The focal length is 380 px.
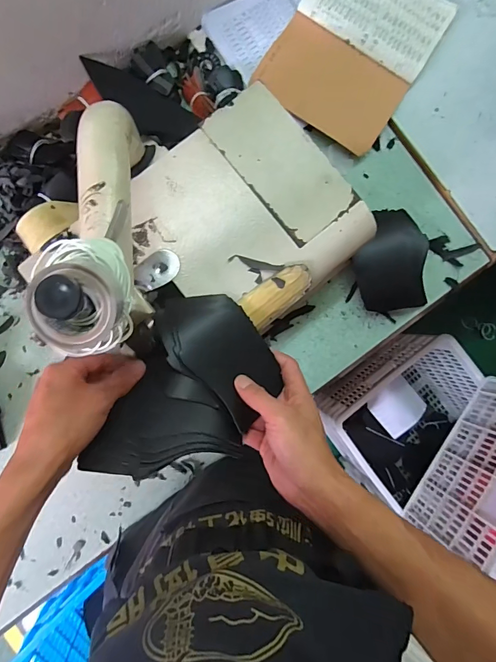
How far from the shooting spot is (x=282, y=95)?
525 millimetres

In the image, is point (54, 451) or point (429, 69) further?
point (429, 69)

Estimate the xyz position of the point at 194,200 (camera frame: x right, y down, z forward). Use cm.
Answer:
(-6.0, -14.4, 39.8)

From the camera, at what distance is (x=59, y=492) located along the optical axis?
0.515 meters

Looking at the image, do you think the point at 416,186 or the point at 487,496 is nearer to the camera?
the point at 416,186

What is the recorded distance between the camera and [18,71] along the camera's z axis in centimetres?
40.0

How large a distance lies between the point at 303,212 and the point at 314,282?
80mm

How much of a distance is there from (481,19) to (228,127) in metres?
0.474

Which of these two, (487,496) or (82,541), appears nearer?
(82,541)

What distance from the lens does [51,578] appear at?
51.3 cm

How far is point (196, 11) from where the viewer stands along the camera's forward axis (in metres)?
0.494

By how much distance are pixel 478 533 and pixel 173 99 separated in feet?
3.263

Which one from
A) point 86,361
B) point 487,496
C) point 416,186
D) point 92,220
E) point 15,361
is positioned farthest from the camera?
point 487,496

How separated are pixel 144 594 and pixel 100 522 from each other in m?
0.227

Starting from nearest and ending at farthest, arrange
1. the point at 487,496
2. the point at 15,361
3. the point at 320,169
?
the point at 320,169
the point at 15,361
the point at 487,496

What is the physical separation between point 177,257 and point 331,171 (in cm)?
19.7

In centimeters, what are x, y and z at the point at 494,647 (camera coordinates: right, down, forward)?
(17.3, 22.3, 30.4)

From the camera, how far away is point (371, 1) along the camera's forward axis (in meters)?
0.526

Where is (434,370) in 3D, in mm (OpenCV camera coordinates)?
(571, 114, 1237)

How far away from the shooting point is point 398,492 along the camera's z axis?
1269 millimetres

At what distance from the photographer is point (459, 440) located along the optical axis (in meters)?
1.027

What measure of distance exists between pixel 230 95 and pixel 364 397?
0.863m

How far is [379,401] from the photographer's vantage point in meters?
1.275
